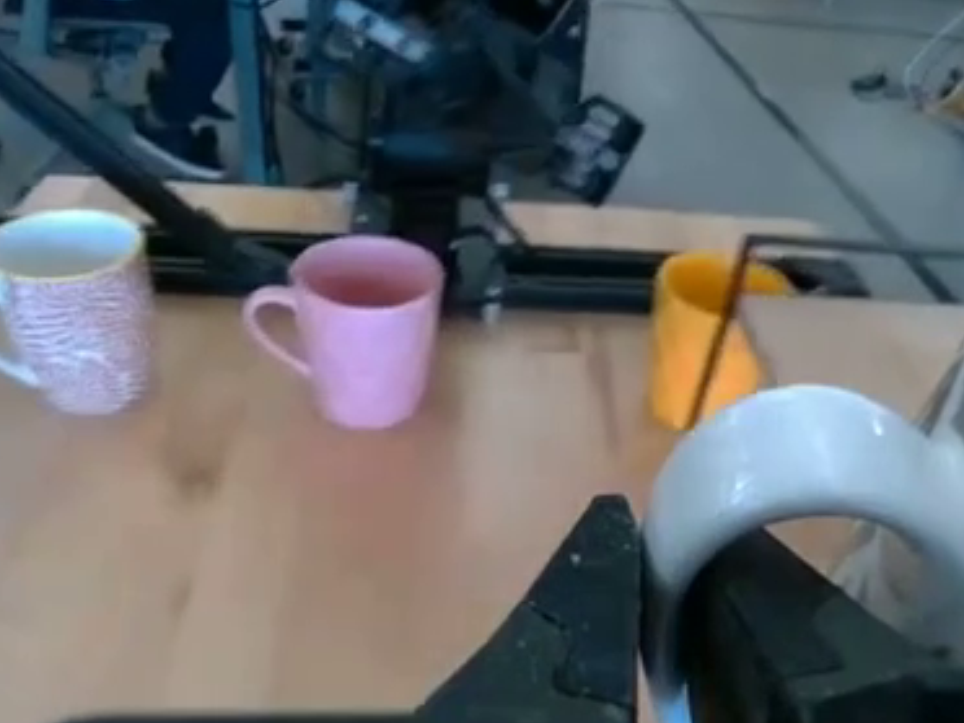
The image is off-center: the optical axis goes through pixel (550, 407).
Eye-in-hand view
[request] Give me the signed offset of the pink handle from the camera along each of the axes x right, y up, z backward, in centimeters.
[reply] -16.8, 6.6, -51.2
